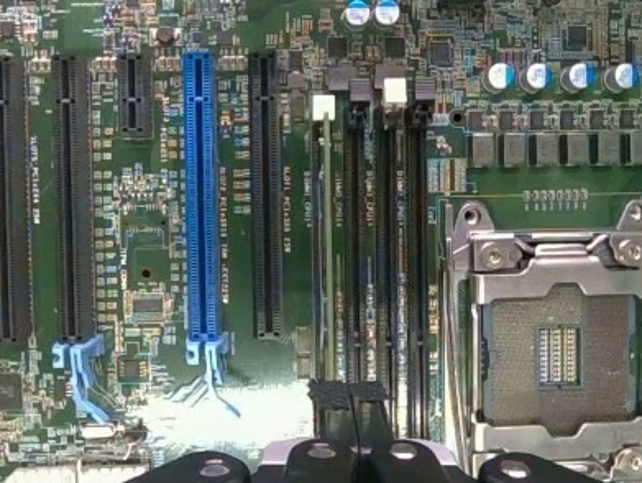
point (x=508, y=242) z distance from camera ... 21.1 cm
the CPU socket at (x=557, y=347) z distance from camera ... 21.7 cm
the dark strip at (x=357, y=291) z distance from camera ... 21.3 cm
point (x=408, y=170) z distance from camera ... 20.8 cm
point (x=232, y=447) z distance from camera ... 21.8 cm
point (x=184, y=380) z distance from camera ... 21.6 cm
